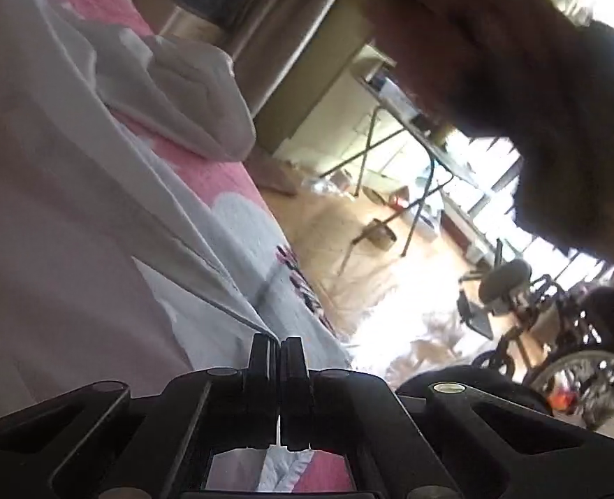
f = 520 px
Measured from the camera, the point at column 109, row 428 is 7.6 centimeters away.
Taking depth into account, the point at column 112, row 418 and the point at column 491, row 288 are 211.9 centimeters apart.
Measured in 3D, the distance from the point at column 26, row 242 to the point at column 418, row 328 is 194.5 centimeters.
